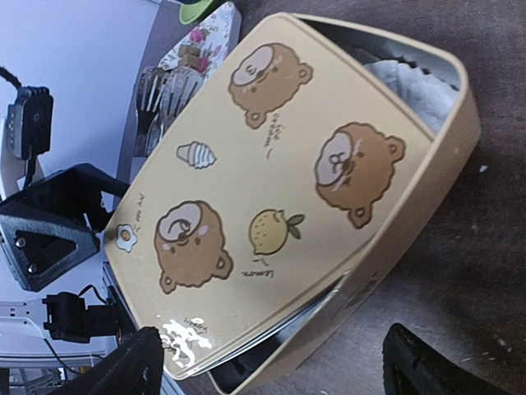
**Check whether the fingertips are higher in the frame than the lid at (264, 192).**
no

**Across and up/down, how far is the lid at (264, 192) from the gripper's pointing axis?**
0.003 metres to the left; 0.040 metres up

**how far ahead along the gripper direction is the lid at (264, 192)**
about 0.047 metres

